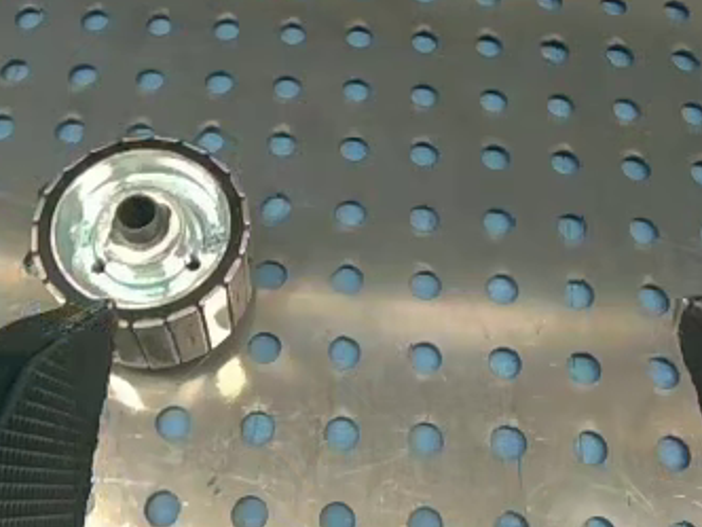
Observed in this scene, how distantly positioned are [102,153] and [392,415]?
8.6cm

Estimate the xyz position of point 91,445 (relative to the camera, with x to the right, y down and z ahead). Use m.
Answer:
(-0.029, 0.020, 0.091)

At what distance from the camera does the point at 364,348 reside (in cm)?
19.5

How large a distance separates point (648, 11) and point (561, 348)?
0.111 m

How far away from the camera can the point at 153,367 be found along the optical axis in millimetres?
184

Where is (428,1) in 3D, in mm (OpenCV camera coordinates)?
(22, -77, 244)

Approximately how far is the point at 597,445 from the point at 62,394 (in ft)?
0.467

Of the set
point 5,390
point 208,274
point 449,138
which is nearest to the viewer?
point 5,390

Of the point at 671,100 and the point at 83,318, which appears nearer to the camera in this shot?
the point at 83,318

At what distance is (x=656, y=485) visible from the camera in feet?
0.621

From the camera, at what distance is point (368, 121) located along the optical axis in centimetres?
22.2

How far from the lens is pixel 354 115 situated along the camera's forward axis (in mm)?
222

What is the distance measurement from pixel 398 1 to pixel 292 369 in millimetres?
113

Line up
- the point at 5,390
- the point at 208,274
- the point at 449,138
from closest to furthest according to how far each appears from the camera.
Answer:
the point at 5,390
the point at 208,274
the point at 449,138

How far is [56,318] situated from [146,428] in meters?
0.099

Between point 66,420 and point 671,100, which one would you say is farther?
point 671,100

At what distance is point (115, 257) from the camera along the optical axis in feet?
0.564

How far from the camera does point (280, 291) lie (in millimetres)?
200

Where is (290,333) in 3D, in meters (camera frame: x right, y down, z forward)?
(-0.014, 0.016, 0.195)

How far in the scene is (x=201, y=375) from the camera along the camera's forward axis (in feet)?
0.624

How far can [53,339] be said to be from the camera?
8.2cm

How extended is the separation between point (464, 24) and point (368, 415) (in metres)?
0.116
